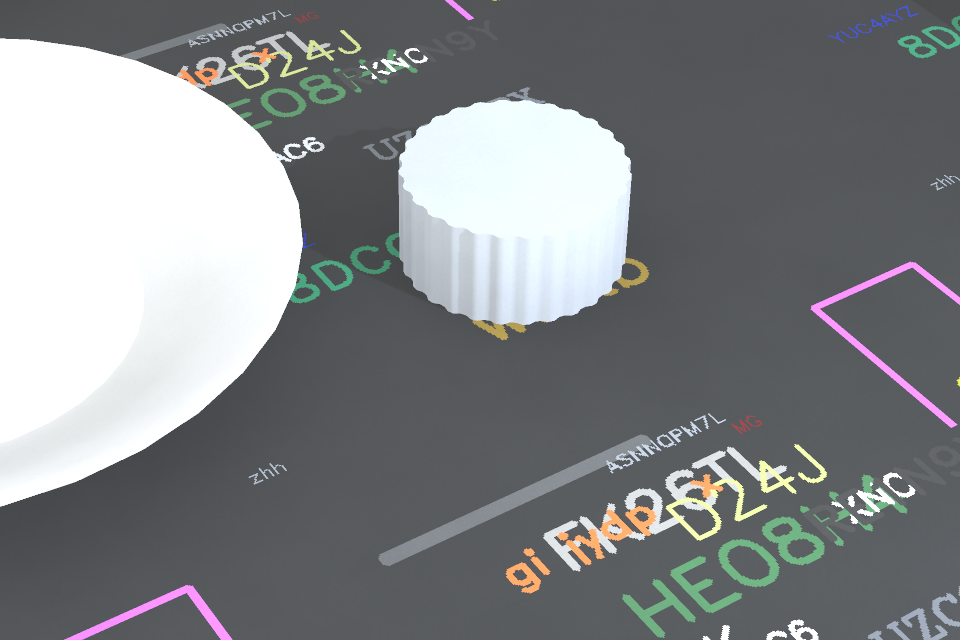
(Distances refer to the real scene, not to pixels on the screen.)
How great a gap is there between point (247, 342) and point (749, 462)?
0.390 feet

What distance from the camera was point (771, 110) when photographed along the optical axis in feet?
1.970

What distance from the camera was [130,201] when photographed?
0.551 meters

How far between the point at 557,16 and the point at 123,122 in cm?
14.4

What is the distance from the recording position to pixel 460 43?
2.048 feet

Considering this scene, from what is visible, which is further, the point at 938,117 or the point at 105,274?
the point at 938,117

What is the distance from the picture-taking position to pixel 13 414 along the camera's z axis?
1.623 feet

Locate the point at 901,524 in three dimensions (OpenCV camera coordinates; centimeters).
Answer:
(9.5, 4.6, 47.8)

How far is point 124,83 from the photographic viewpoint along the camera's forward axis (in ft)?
1.863

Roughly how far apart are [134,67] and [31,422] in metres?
0.119

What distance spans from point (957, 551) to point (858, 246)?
0.356 ft

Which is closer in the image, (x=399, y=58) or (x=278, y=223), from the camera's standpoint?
(x=278, y=223)

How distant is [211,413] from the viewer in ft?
1.647

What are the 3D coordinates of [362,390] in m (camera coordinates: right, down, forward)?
(-0.028, 0.017, 0.509)

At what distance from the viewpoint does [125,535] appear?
0.472 meters

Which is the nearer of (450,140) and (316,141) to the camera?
(450,140)

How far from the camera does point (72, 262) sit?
1.764 feet

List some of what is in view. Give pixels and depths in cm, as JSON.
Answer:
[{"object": "cap", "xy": [513, 211], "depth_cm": 51.8}]
